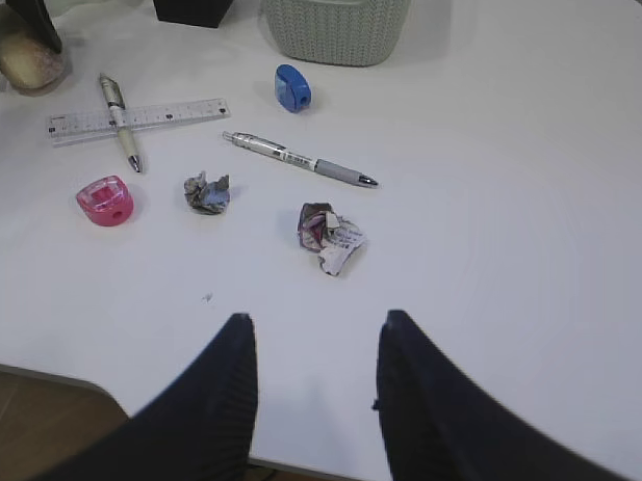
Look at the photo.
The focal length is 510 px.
[request] What's the z-distance of pixel (x=331, y=358) from the camera?
[reply] It's roughly 13.7in from the lens.
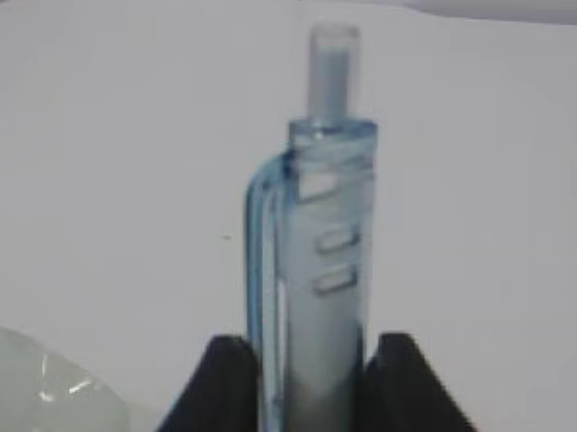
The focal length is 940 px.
[request] What's the z-distance of pixel (x=552, y=147) from the camera?
[reply] It's roughly 22.1in from the lens.
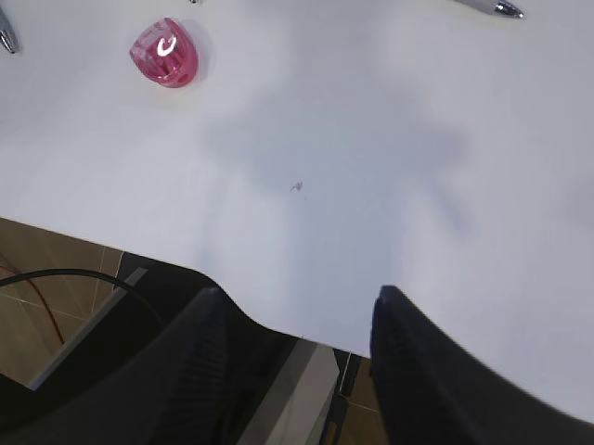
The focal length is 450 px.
[request] What's the z-distance of pixel (x=308, y=165) from the camera?
[reply] It's roughly 11.7in from the lens.
